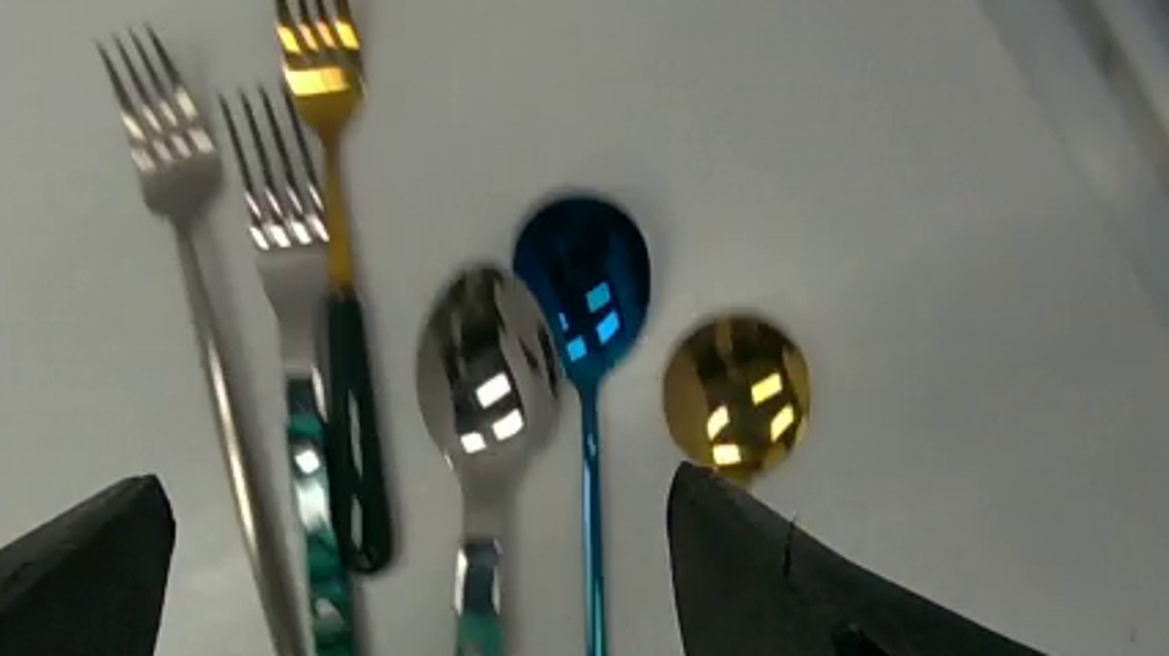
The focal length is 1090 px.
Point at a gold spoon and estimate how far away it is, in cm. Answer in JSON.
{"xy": [734, 374], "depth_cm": 32.9}
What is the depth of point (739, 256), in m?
0.33
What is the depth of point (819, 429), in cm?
32.4
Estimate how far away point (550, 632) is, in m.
0.33
